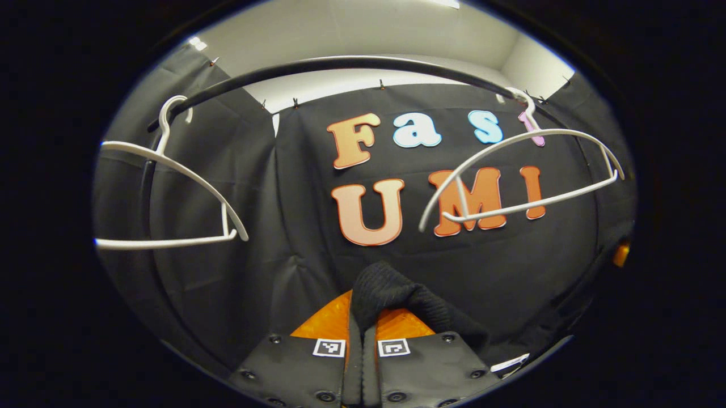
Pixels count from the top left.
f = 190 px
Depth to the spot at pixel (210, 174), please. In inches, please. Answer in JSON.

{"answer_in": 18.1}

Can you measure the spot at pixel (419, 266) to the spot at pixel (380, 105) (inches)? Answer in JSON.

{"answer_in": 38.0}

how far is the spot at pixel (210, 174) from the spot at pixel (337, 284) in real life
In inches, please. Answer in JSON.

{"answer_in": 33.4}

